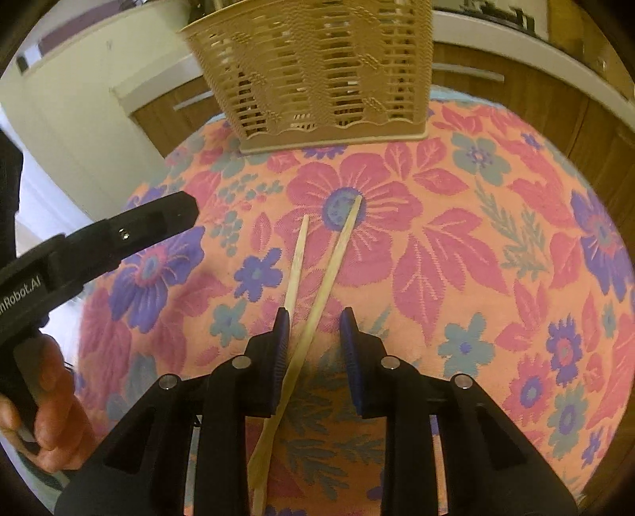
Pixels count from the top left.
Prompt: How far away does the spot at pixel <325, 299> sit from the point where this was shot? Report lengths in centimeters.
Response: 13.7 centimeters.

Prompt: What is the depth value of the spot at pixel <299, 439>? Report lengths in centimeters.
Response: 10.3 centimeters.

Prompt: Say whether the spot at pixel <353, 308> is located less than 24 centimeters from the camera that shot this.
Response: Yep.

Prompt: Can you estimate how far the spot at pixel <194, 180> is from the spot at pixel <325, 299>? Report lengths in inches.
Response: 7.5 inches.

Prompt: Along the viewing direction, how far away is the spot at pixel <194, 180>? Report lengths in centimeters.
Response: 22.4 centimeters.

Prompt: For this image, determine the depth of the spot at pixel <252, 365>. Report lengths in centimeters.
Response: 7.6 centimeters.

